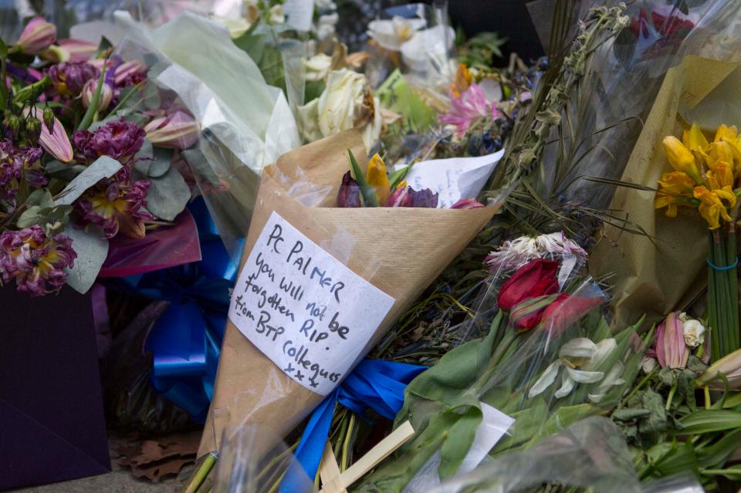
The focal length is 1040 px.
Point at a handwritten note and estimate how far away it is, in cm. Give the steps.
Location: (305, 306)
Endpoints: (255, 243), (350, 366)
Apparent size = √((350 - 255)² + (366 - 243)²) = 155 px
Actual size ≈ 17.6 cm
Depth = focal length × actual size / apparent size = 1040 × 17.6 / 155 = 118.1 cm
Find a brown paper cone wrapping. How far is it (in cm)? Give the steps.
Location: (350, 241)
Endpoints: (201, 454), (377, 209)
Apparent size = √((377 - 201)² + (454 - 209)²) = 302 px
Actual size ≈ 34.3 cm
Depth = focal length × actual size / apparent size = 1040 × 34.3 / 302 = 118.1 cm
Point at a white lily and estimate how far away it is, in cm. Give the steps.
Location: (580, 360)
Endpoints: (528, 392), (617, 346)
Apparent size = √((617 - 528)² + (392 - 346)²) = 100 px
Actual size ≈ 10.7 cm
Depth = focal length × actual size / apparent size = 1040 × 10.7 / 100 = 111.3 cm
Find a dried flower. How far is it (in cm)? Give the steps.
Location: (532, 251)
Endpoints: (484, 260), (576, 244)
Apparent size = √((576 - 484)² + (260 - 244)²) = 93 px
Actual size ≈ 10.6 cm
Depth = focal length × actual size / apparent size = 1040 × 10.6 / 93 = 118.5 cm
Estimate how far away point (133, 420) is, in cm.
147.0
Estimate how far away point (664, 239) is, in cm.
122.6
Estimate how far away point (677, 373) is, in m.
1.136
